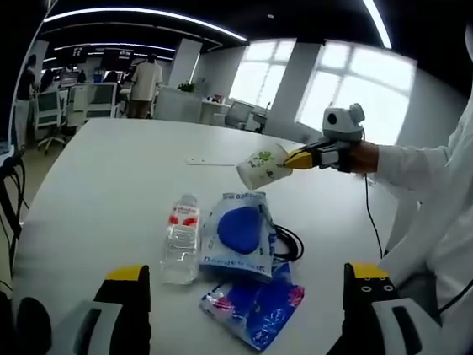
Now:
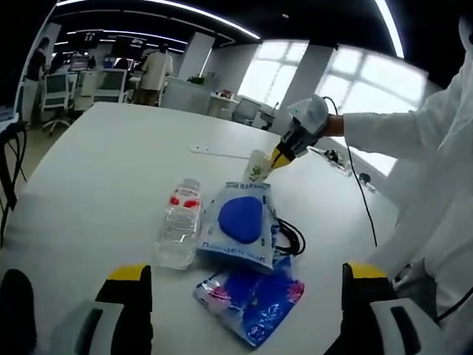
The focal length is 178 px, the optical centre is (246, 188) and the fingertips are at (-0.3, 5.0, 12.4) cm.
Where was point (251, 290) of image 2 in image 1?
[252, 299]
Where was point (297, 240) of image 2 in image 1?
[295, 245]
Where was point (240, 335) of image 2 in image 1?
[245, 340]
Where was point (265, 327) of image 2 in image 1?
[269, 332]
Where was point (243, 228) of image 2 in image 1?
[242, 239]
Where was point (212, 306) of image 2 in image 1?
[218, 316]
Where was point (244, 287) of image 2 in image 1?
[246, 296]
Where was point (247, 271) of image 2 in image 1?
[248, 281]
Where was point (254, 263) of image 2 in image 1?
[253, 273]
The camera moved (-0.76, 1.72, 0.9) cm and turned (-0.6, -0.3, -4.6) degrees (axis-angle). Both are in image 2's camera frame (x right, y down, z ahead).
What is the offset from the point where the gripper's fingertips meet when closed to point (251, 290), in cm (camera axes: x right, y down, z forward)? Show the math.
In image 1: (252, 299)
Lens distortion: too large to triangulate
Estimated depth ≈ 18.1 cm
Right of the camera ≈ 0.5 cm
Down from the camera ≈ 11.7 cm
From the fingertips = (right, down, depth) - fingertips = (0.5, 11.7, 18.1) - (-0.3, 5.0, 12.4) = (0.8, 6.7, 5.7) cm
Between the fingers? no
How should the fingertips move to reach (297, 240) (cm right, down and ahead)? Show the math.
In image 1: (295, 245)
Lens distortion: small
Corrected for the turn = (295, 245) rotated by (0.6, 0.3, 4.6) degrees = (291, 247)
Shift in y = 247 - 240 = 7 px, too small to triangulate
Estimated depth ≈ 33.2 cm
Right of the camera ≈ 10.0 cm
Down from the camera ≈ 10.3 cm
From the fingertips = (right, down, depth) - fingertips = (10.0, 10.3, 33.2) - (-0.3, 5.0, 12.4) = (10.3, 5.3, 20.8) cm
Between the fingers? no
